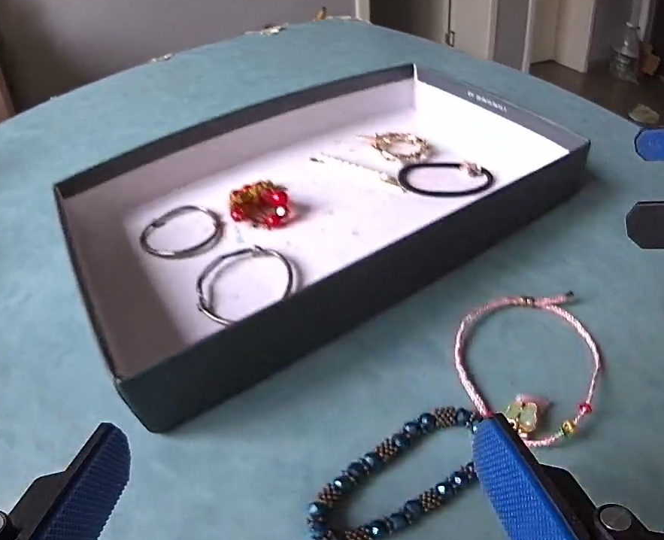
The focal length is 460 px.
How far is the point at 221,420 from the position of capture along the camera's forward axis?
17.4cm

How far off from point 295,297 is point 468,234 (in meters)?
0.100

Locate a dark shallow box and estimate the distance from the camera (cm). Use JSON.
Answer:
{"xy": [336, 301], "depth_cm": 18.5}

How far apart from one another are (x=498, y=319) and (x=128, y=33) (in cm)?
146.0

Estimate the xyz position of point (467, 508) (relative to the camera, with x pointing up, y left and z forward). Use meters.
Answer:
(-0.084, -0.049, 0.144)

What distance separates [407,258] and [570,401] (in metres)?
0.095

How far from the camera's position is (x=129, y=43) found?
1247mm

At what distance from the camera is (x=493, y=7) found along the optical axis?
2.057 m

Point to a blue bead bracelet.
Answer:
(394,492)

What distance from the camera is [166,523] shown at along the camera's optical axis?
14.1 cm

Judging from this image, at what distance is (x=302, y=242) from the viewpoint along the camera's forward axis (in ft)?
0.817

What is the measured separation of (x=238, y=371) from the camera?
0.569 ft

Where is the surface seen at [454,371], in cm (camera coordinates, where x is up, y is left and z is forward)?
(-4.2, -5.2, 18.9)

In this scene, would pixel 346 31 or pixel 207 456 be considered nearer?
pixel 207 456

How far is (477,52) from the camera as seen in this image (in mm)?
2286

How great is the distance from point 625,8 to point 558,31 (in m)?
0.766

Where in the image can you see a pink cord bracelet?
[529,368]

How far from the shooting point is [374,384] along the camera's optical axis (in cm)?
18.5

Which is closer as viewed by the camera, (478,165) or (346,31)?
(478,165)
